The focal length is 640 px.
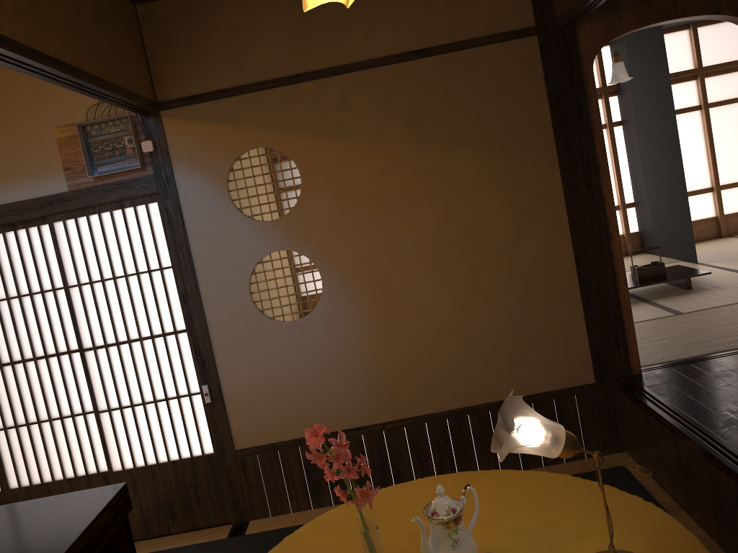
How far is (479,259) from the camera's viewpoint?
3645mm

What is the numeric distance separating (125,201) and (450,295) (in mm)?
1933

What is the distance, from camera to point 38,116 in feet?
11.8

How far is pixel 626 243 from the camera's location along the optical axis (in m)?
7.81

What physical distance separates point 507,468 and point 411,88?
2.26 meters

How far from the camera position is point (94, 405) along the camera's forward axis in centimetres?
376

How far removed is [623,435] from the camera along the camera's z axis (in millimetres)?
3710

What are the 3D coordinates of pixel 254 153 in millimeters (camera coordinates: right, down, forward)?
(-1237, -1123, 6874)

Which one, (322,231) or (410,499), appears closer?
(410,499)

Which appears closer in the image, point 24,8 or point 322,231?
point 24,8

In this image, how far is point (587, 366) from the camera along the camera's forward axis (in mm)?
3700

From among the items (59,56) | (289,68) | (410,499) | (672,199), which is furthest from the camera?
(672,199)

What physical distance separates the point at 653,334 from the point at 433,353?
1.75m

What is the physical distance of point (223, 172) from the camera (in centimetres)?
361

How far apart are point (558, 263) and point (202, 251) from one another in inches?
79.9

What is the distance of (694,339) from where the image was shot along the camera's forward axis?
4.13 m

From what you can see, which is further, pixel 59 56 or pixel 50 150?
pixel 50 150

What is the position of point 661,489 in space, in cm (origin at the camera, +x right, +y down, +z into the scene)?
(149, 118, 326)

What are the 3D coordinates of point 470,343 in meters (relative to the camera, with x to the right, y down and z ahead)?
(0.59, 0.49, 3.69)

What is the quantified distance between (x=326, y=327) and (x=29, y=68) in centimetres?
200

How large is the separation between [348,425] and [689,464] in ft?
5.87

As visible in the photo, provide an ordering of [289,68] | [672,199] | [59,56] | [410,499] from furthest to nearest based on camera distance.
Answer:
[672,199] > [289,68] > [59,56] > [410,499]

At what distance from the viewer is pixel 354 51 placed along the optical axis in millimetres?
3543
